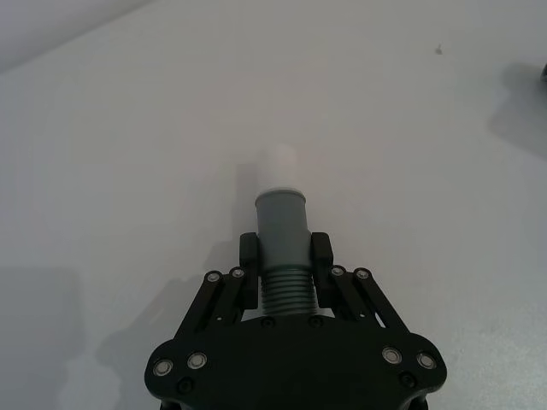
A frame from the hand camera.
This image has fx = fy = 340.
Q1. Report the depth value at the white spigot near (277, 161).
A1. 177 mm from the camera.

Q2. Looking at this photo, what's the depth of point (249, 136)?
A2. Looks like 209 mm.

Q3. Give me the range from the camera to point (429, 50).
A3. It's 238 mm away.

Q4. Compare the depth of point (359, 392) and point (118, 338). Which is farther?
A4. My answer is point (118, 338).

